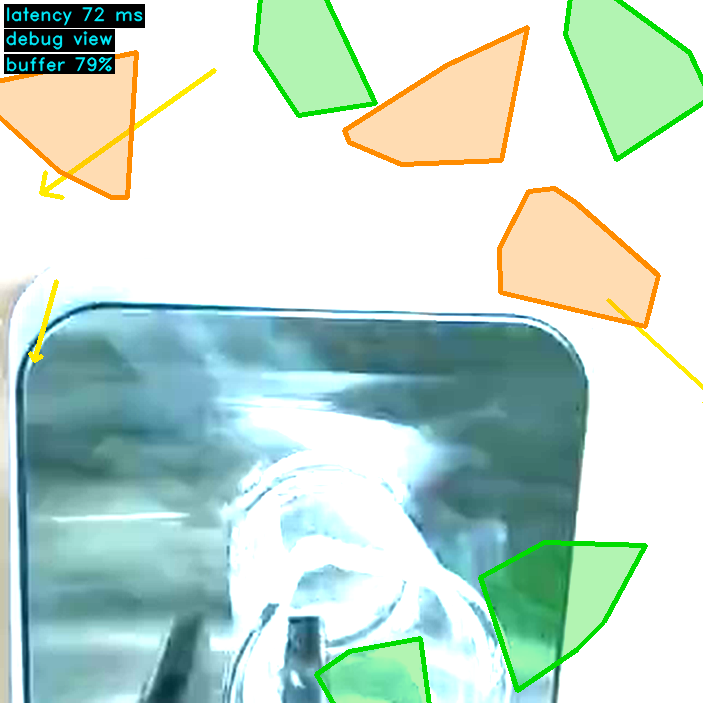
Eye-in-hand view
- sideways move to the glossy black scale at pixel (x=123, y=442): 33 mm to the left
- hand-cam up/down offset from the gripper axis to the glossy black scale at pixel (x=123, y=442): 29 mm up
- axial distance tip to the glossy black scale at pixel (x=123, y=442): 48 mm
